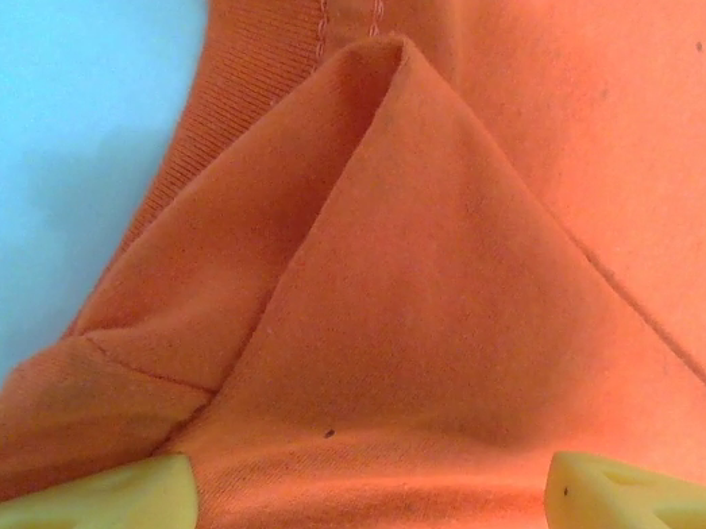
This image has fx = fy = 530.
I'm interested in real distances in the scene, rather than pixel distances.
the spot at (550, 286) distance from the spot at (180, 347):
76 mm
3D distance between the spot at (471, 24) and the spot at (446, 72):
13 mm
farther target (the spot at (180, 347), the spot at (471, 24)):
the spot at (471, 24)
measured depth of the spot at (550, 286):
113 mm
the spot at (54, 493) depth value:
76 mm
the spot at (446, 72) distance from lens:
105 mm
